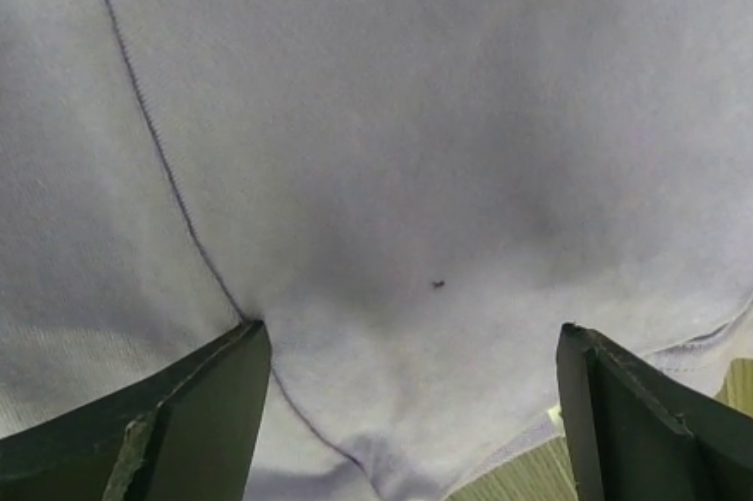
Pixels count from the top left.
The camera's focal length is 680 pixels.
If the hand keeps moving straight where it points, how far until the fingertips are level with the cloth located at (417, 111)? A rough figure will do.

3 cm

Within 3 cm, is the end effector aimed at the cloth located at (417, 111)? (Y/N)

N

